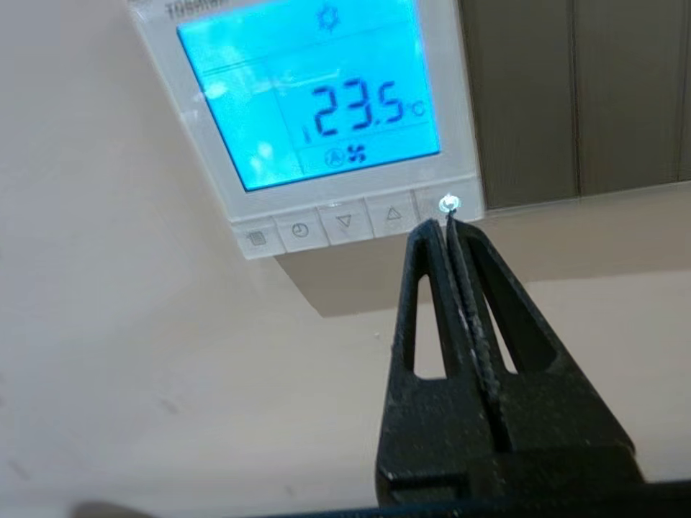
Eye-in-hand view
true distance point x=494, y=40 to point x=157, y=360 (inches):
8
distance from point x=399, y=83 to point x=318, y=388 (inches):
6
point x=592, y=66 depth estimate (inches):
5
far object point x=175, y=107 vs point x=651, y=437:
point x=651, y=437
